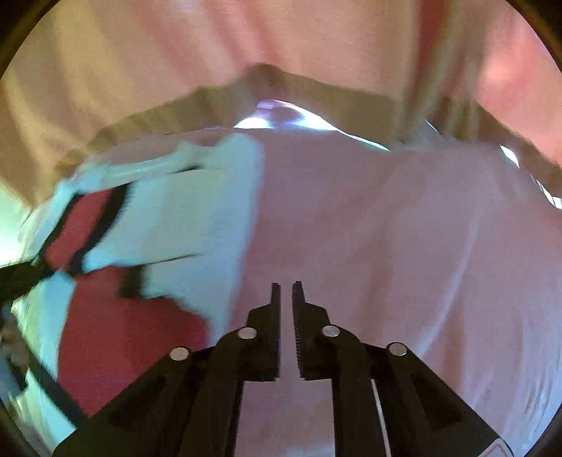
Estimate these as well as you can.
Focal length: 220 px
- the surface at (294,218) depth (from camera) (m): 0.20
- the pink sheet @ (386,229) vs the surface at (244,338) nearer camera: surface at (244,338)
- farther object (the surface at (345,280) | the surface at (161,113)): surface at (161,113)
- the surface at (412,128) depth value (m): 0.23
